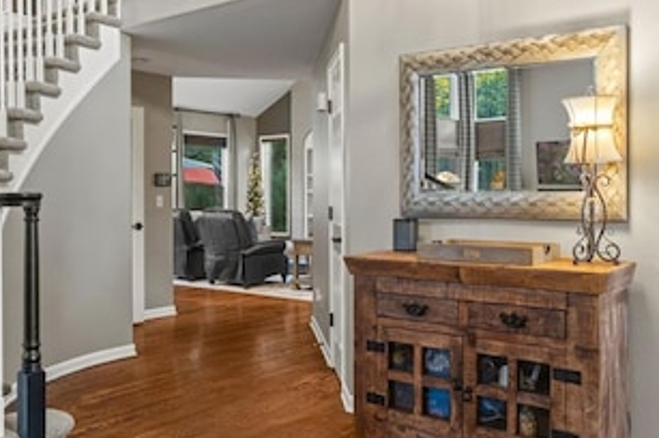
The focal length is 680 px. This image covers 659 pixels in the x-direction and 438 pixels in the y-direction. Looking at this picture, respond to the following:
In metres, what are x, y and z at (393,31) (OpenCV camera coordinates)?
(0.34, -0.97, 3.43)

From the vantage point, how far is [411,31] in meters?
3.36

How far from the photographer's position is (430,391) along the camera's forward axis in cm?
289

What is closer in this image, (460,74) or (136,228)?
(460,74)

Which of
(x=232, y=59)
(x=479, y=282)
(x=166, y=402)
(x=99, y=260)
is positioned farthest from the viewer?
(x=232, y=59)

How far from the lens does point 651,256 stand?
2702 mm

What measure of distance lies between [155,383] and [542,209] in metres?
2.66

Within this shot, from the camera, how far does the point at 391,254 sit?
318 centimetres

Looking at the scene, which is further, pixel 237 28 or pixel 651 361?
pixel 237 28

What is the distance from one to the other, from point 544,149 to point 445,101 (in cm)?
55

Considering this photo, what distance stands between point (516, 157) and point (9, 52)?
2.89 m

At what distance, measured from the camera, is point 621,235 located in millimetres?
2776

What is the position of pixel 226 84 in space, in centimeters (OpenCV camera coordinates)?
(-161, -214, 1074)

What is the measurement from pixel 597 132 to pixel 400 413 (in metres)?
1.45

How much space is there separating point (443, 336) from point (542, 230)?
67 cm

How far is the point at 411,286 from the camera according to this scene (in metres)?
2.91

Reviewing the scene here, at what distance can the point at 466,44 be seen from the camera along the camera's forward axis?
317cm

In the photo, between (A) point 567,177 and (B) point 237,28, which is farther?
(B) point 237,28

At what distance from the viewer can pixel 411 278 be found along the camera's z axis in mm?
2901

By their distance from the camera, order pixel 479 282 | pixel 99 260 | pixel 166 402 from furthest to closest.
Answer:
pixel 99 260, pixel 166 402, pixel 479 282

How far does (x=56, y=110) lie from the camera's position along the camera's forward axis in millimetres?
4463

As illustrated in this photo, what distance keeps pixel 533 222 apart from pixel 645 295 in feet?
1.83

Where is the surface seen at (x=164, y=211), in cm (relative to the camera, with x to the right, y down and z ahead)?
(-158, -9, 665)
